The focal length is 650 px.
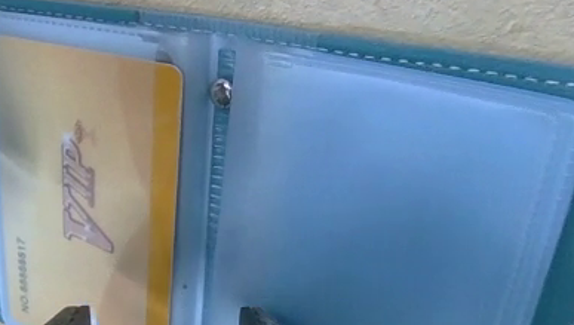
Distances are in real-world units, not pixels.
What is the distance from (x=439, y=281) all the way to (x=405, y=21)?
0.167 ft

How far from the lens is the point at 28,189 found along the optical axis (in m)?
0.165

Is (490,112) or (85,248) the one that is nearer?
(490,112)

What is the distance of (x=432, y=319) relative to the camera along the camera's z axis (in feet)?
0.449

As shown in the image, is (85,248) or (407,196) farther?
(85,248)

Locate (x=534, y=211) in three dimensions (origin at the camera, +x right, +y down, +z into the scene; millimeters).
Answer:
(44, 9, 125)

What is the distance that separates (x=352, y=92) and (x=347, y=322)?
51mm

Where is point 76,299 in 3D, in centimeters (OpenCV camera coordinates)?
(-5.8, 3.8, 17.1)

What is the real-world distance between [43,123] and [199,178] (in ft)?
0.144

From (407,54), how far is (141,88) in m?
0.057

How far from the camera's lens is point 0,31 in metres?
0.154

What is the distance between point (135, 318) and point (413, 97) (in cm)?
9.1

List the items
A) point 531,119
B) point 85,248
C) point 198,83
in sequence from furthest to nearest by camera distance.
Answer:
1. point 85,248
2. point 198,83
3. point 531,119

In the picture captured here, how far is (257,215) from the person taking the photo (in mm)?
145

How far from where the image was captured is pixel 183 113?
143 mm

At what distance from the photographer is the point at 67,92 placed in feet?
0.494

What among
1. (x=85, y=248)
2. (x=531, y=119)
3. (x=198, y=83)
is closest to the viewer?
(x=531, y=119)

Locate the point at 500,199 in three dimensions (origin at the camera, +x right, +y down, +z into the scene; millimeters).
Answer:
(38, 7, 126)

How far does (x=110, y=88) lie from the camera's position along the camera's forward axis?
14.6 cm

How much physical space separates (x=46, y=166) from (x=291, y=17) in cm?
7.4

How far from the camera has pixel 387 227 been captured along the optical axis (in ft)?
0.443

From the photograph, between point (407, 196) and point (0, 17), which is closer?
point (407, 196)

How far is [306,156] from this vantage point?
13.7cm
